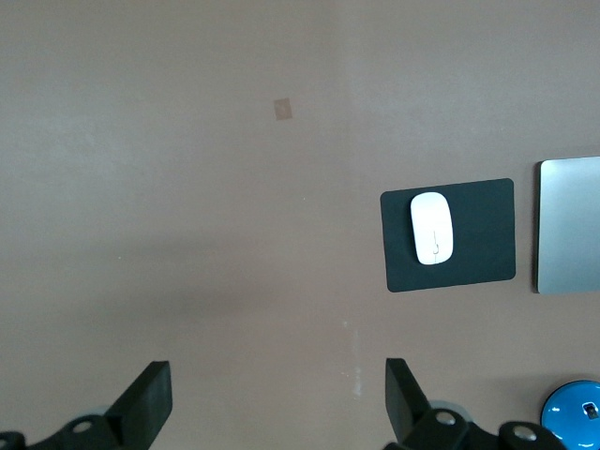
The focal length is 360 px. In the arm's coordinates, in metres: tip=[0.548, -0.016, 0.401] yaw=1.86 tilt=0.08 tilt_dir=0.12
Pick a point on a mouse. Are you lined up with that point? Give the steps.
Mouse: at (431, 228)
Spot straight below the gripper: (299, 225)
Error right in the image: about 0.200 m
Error up in the image: about -0.005 m
Image right, in the arm's axes = (cos(yaw), sin(yaw)) = (cos(1.86), sin(1.86)) = (-0.285, 0.958)
Image up, in the arm's axes = (-sin(yaw), cos(yaw)) = (-0.958, -0.285)
Move = error right * image right + error up * image up = 0.200 * (-0.285, 0.958) + (-0.005) * (-0.958, -0.285) = (-0.052, 0.193) m
Target = tip + move = (0.548, -0.016) + (-0.052, 0.193) = (0.496, 0.177) m
Distance to move = sqrt((-0.052)^2 + 0.193^2) = 0.200 m
Lined up (within 0.02 m)? 0.200 >= 0.02, so no
